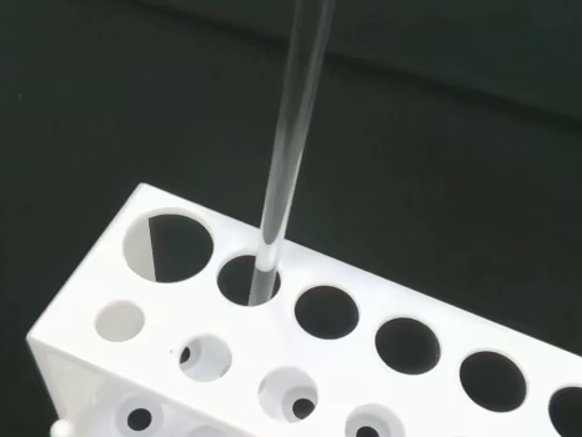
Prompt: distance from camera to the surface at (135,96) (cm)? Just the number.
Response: 43.2

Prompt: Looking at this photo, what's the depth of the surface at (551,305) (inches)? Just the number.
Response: 14.6

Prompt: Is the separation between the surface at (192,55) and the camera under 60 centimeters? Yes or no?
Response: yes

